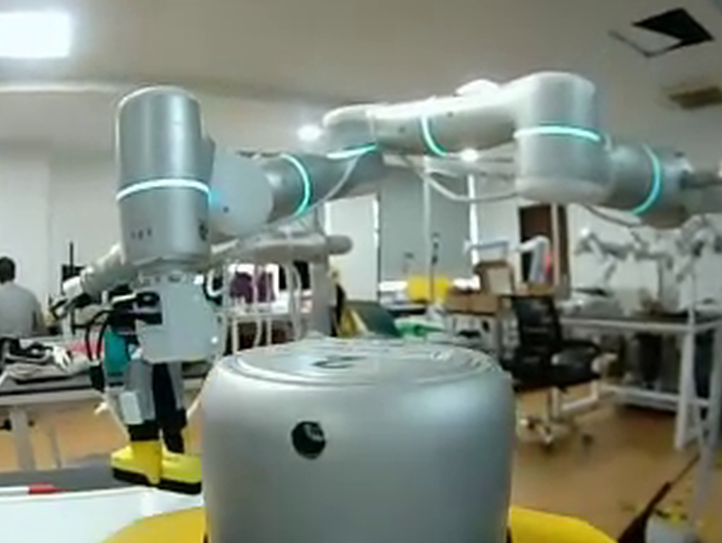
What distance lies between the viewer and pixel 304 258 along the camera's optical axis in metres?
2.165

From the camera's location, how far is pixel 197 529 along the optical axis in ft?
0.293

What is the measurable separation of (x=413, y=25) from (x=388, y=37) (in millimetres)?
235

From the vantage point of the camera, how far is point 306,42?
3.249 metres

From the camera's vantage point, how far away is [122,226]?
47.7 cm

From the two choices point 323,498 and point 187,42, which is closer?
point 323,498

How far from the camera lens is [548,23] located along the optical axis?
9.339ft

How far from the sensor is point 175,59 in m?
3.319

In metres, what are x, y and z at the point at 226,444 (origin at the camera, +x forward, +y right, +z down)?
(0.070, -0.020, 0.025)

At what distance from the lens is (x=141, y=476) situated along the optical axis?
0.466 meters

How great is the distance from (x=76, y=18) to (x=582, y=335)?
408.6cm

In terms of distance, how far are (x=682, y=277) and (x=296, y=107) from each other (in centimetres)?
335.2

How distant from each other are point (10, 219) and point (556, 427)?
15.891 feet

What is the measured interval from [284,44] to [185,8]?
0.810 metres

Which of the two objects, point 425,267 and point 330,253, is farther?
point 425,267

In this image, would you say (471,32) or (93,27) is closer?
(93,27)

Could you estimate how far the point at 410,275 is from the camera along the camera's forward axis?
5170mm

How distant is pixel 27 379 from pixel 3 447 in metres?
2.092

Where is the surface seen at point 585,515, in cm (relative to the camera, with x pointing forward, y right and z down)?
(187.3, 96.2, 103.9)

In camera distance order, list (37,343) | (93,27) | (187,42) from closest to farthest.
(37,343) < (93,27) < (187,42)

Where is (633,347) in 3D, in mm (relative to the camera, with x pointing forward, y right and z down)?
(3452, 2054, 561)

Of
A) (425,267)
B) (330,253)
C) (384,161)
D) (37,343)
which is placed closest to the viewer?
(384,161)

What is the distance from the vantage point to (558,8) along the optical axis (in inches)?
104.23
